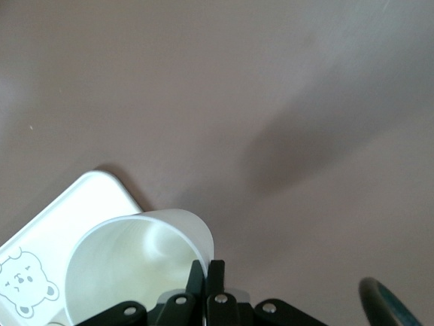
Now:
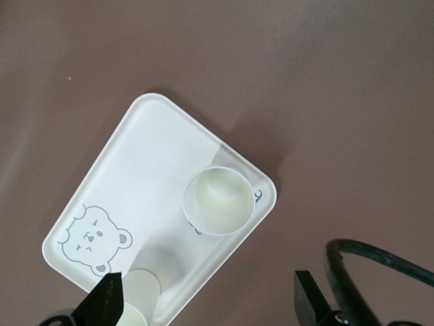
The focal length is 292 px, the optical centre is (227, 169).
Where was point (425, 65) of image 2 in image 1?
[396, 236]
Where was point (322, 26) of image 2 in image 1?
[295, 160]
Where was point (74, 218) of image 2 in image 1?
[9, 257]
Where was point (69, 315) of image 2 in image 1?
on the gripper
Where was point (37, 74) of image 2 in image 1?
[1, 113]
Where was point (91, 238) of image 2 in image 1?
[21, 280]
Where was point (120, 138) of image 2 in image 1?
[66, 201]
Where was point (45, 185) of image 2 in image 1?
out of view
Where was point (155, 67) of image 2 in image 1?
[114, 144]
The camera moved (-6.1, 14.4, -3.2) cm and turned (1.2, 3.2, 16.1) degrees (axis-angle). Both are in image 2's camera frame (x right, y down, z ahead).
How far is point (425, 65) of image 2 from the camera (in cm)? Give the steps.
In image 1: (396, 236)
Lens distortion: small
With the camera's turn undone = (396, 236) rotated by (-1.2, -3.2, -16.1) degrees = (388, 194)
Parallax in y = 194 − 65 = 129 px
Pixels from centre = 194 − 169 = 25 px
Depth = (focal length × move down − pixels from centre × move ahead) ÷ parallax = (292 × 14.4 − 25 × (-3.2)) ÷ 129 = (4204.8 − (-80)) ÷ 129 = 4284.8 ÷ 129 = 33.2 cm
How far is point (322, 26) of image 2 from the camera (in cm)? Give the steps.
In image 1: (295, 160)
Lens distortion: small
With the camera's turn undone = (295, 160) rotated by (-1.2, -3.2, -16.1) degrees = (274, 150)
Parallax in y = 150 − 26 = 124 px
Pixels from centre = 150 − 169 = -19 px
Depth = (focal length × move down − pixels from centre × move ahead) ÷ parallax = (292 × 14.4 − (-19) × (-3.2)) ÷ 124 = (4204.8 − 60.8) ÷ 124 = 4144 ÷ 124 = 33.4 cm
